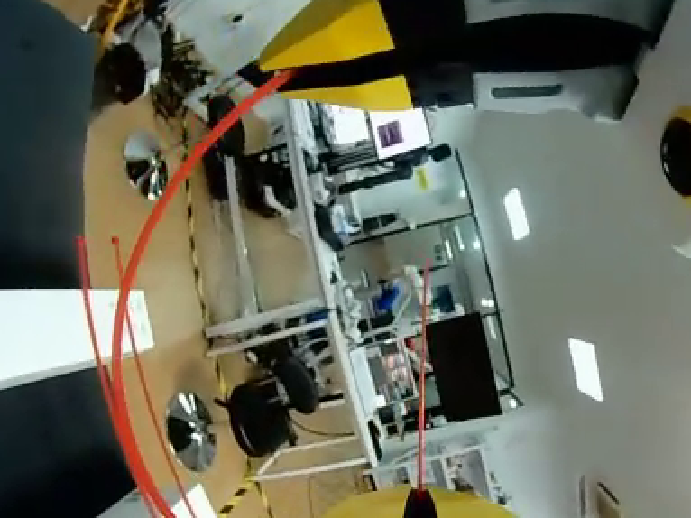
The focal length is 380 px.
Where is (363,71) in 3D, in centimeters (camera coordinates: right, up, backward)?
(0.3, 6.3, -11.7)

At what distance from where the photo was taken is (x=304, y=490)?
2.391 m

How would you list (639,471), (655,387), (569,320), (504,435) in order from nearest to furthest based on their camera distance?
(655,387) < (639,471) < (569,320) < (504,435)

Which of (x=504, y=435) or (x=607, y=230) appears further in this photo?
(x=504, y=435)

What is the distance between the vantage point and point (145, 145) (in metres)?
1.732

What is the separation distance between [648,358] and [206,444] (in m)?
2.782

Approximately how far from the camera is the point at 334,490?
2941 millimetres

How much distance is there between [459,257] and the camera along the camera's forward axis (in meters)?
5.599

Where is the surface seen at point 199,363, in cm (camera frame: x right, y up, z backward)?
(-77.5, -50.3, -182.4)

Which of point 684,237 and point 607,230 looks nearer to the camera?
point 684,237

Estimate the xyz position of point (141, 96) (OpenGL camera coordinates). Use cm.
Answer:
(-116.1, 93.1, -176.5)

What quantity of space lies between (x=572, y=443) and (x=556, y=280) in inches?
79.64

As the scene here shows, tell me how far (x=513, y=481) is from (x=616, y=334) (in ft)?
9.121

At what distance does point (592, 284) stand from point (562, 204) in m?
0.803

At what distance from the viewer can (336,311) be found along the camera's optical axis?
183.8 centimetres

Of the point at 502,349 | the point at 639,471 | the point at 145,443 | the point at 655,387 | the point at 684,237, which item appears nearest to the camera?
the point at 684,237

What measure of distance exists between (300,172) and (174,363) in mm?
1115

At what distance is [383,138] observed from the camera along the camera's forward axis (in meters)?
2.313

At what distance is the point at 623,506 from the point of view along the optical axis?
2.239 m

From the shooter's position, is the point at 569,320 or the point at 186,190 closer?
the point at 186,190

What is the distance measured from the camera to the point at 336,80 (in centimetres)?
12.1

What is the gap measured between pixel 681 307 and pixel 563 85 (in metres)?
2.324

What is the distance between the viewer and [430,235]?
566.0 centimetres
